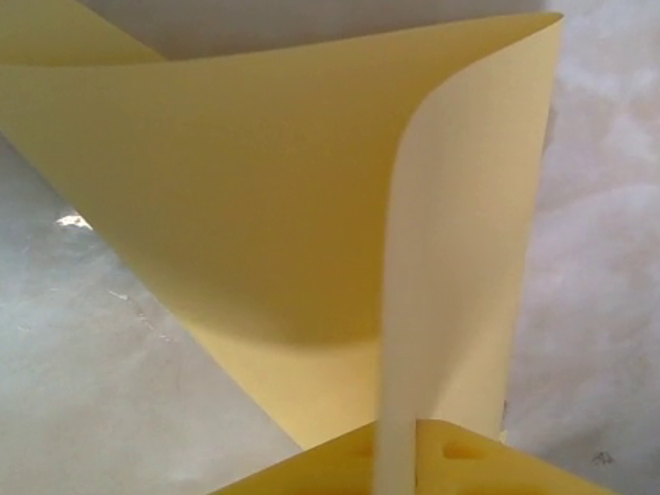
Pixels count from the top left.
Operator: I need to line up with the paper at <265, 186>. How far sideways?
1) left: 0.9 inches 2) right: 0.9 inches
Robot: 1
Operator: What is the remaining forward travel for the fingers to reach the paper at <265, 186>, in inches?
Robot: 0.5 inches.
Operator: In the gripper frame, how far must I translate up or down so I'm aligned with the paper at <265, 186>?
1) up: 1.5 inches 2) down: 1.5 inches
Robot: 1
